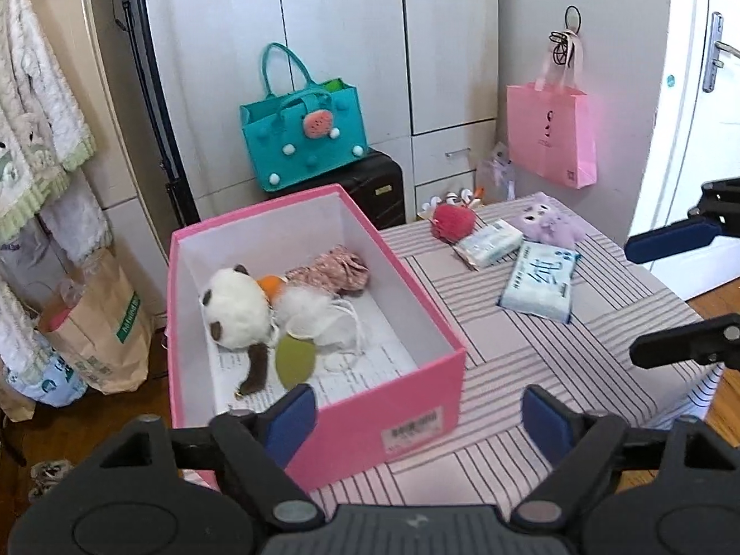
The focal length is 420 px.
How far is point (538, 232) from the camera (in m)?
0.533
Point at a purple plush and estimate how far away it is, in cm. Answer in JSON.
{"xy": [544, 223], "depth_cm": 53.3}
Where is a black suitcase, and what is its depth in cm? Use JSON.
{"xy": [373, 181], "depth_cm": 104.7}
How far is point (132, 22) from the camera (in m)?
0.790
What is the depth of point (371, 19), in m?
0.973
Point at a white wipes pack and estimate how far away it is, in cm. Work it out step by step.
Pixel: (538, 289)
Edges: (512, 273), (571, 287)
Size in the image = sqrt((571 - 512)^2 + (287 - 273)^2) = 61 px
True size ≈ 7.3 cm
Depth = focal length * true size / size in the image = 420 * 7.3 / 61 = 50.3 cm
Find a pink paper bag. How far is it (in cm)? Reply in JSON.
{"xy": [550, 117], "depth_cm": 104.7}
